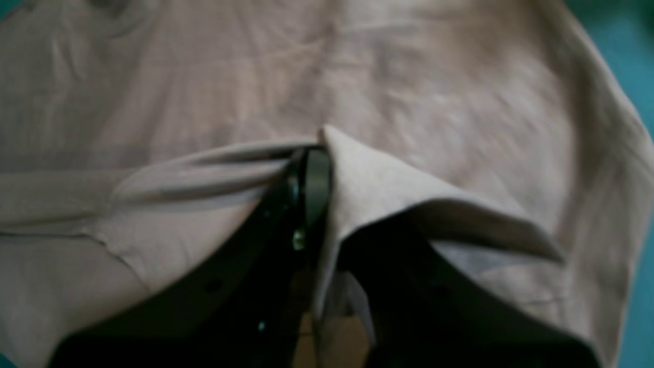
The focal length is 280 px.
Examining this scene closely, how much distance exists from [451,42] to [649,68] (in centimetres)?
8.4

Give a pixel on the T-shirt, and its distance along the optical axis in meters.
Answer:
(408, 77), 0.140 meters

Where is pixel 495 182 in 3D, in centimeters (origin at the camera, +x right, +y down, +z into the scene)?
(7.2, -0.1, 11.9)

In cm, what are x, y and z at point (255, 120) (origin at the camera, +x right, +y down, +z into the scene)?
(-4.0, -3.5, 15.4)

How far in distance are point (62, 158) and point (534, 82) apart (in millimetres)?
272

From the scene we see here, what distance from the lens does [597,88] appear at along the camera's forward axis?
0.117 meters

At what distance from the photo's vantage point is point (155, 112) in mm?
168

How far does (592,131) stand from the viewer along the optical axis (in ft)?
0.384

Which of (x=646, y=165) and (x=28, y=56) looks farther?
(x=28, y=56)

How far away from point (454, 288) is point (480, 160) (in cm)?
8.5

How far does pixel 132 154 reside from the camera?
6.55 inches

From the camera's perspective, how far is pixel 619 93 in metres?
0.115

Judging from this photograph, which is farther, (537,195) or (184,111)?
(184,111)

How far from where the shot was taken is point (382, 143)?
135 millimetres

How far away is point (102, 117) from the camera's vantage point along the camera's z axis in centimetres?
17.6

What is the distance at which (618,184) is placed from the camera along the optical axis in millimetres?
110

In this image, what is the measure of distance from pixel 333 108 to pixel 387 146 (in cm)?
3.4
